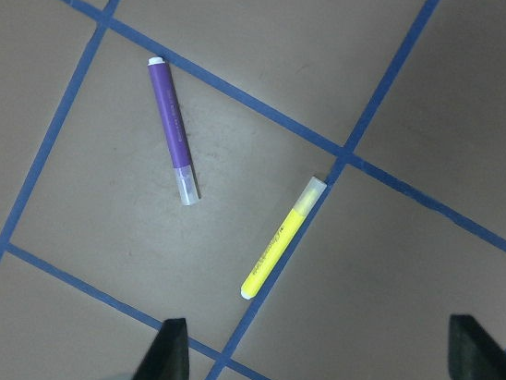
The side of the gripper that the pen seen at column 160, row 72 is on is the left.
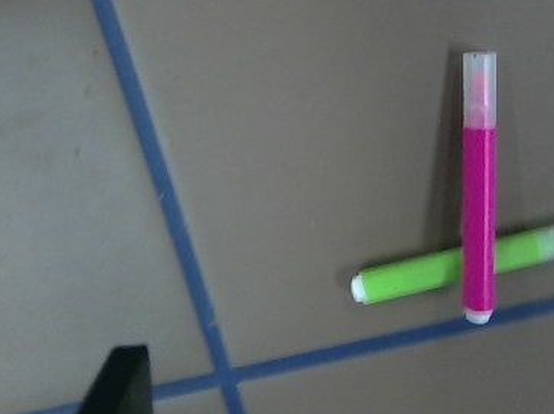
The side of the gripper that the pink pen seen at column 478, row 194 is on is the right.
